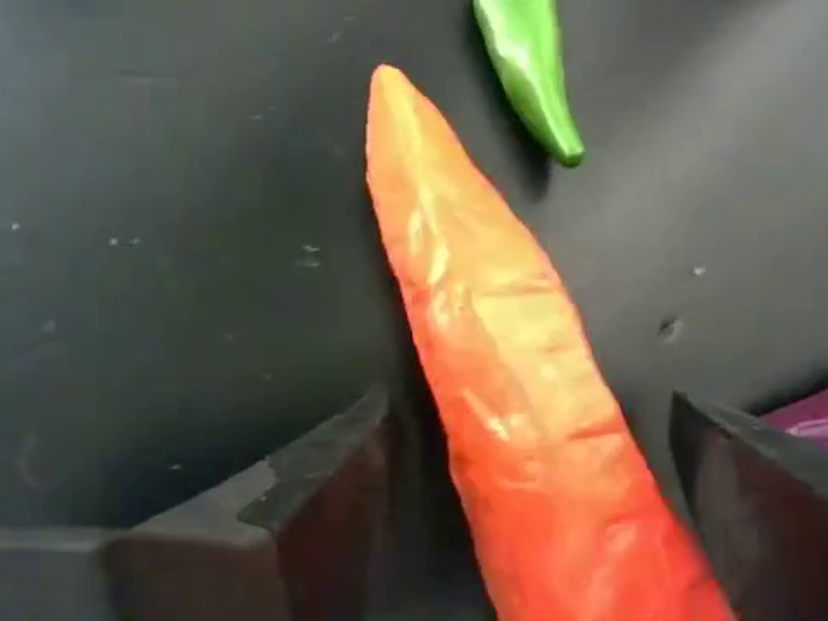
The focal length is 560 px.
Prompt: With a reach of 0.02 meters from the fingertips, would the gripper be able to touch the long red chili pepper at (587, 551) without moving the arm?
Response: No

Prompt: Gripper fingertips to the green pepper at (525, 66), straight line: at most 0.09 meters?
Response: Yes

